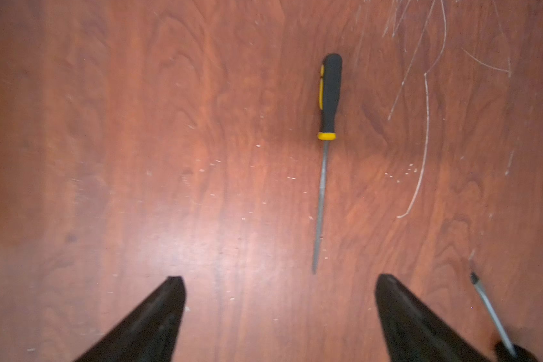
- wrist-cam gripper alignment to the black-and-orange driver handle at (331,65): Right by 1.3 inches; up by 3.1 inches.
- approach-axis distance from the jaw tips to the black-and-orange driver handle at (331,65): 4.3 inches.
